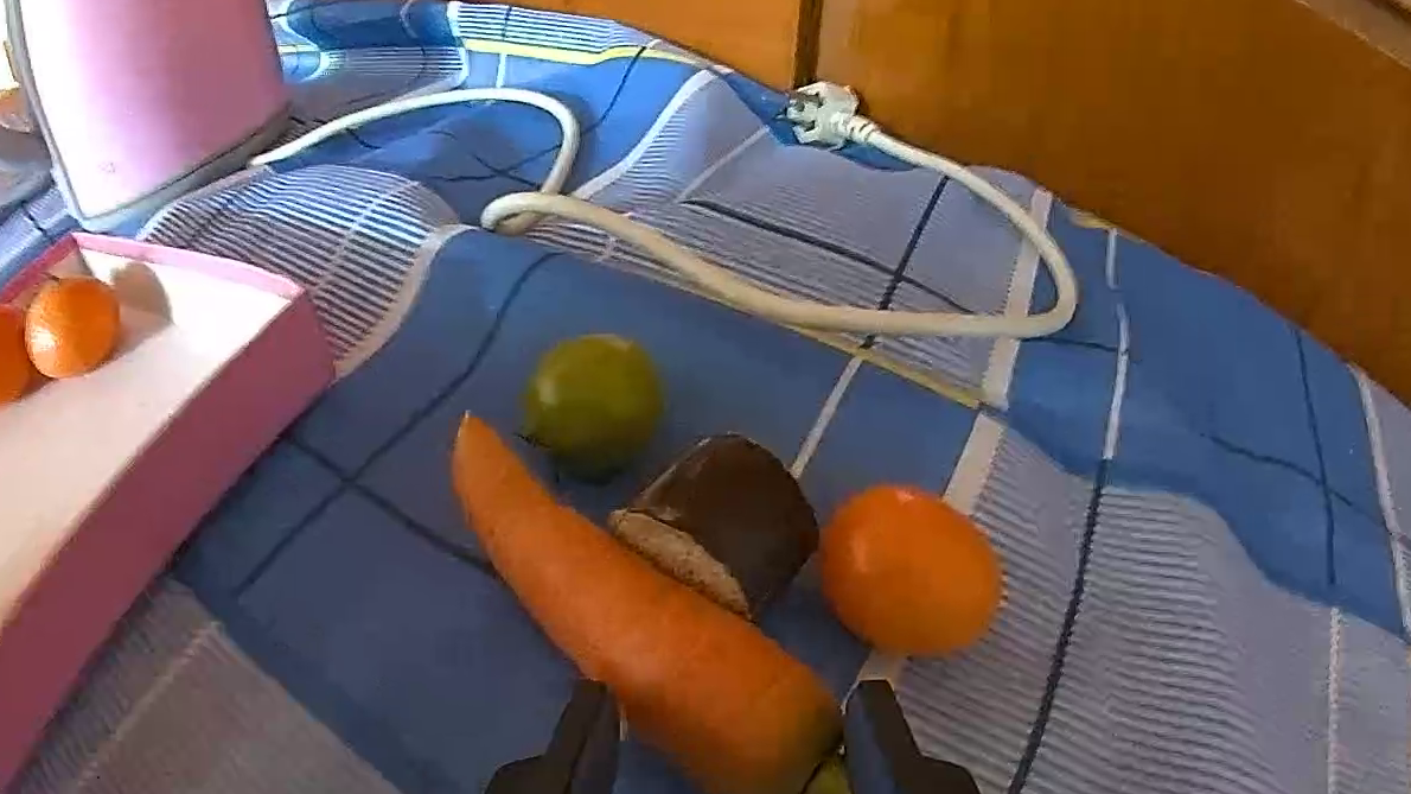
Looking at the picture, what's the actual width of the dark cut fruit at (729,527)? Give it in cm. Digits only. 3.4
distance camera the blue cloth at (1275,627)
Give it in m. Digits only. 0.158
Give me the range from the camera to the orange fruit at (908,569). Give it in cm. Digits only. 14.2
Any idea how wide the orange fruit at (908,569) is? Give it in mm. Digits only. 38
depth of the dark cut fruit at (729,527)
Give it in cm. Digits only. 13.8
